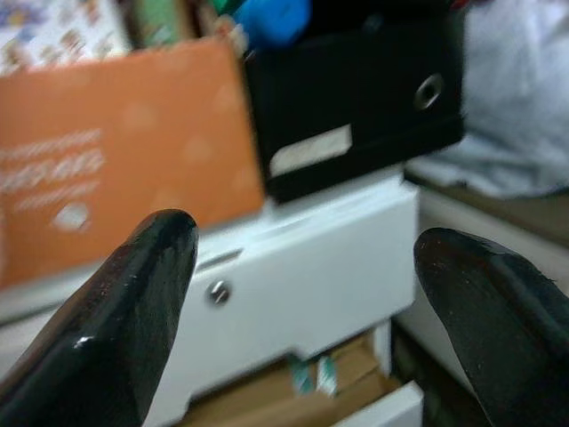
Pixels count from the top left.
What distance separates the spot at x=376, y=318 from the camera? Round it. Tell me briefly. Its depth is about 40 centimetres.
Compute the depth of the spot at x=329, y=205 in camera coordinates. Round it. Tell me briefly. Close to 34 centimetres.
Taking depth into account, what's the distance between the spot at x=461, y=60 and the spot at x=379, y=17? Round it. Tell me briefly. Around 9 centimetres.
